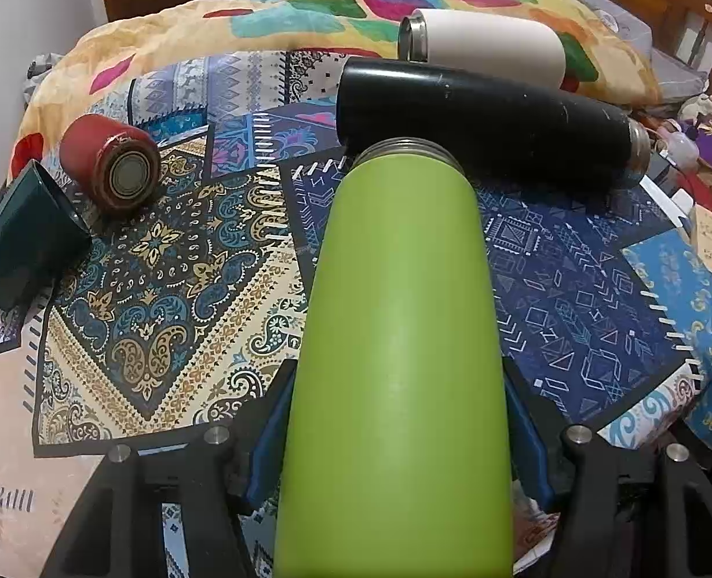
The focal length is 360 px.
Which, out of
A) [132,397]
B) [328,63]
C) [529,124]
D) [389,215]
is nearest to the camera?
[389,215]

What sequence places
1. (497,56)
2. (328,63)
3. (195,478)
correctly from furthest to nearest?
(328,63)
(497,56)
(195,478)

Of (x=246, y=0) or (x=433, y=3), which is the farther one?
(x=246, y=0)

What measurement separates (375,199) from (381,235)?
17 millimetres

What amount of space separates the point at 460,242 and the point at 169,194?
0.206 m

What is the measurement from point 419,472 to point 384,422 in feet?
0.044

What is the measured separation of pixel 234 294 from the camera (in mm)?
168

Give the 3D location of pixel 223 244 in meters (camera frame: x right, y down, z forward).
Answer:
(-0.074, -0.024, 0.188)

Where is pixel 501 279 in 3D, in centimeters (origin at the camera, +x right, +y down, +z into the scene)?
(7.1, -0.5, 16.4)

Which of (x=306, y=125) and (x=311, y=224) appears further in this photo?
(x=306, y=125)

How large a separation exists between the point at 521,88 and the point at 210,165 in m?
0.215

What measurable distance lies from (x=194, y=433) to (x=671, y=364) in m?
0.233

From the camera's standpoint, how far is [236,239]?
0.623 feet

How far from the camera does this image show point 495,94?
16.9 centimetres

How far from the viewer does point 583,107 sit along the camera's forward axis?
0.161 metres

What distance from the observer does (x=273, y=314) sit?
161 millimetres

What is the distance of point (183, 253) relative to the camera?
186 mm

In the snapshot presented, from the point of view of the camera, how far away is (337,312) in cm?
9.4

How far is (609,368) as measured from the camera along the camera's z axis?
0.132 metres

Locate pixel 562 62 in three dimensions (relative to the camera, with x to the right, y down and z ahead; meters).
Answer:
(0.169, -0.192, 0.217)

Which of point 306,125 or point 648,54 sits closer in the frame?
point 306,125

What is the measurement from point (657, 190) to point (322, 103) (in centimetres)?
53.5

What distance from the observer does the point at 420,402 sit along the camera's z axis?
0.075 meters
